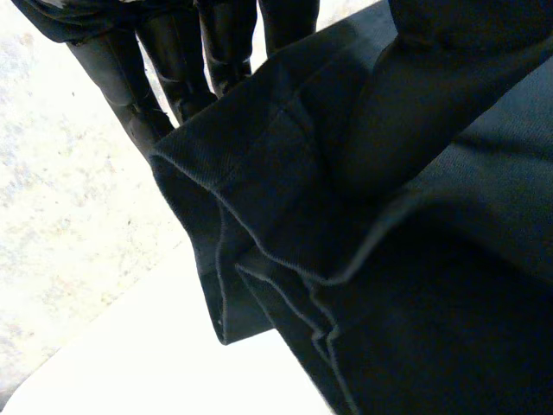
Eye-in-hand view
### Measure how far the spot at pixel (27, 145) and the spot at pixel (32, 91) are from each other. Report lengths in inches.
3.2

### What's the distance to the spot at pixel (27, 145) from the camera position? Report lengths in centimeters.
51.3

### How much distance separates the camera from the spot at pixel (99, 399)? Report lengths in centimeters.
47.2

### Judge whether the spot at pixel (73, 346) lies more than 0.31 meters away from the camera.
yes

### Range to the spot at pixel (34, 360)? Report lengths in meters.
0.589

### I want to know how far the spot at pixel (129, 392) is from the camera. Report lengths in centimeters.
46.2

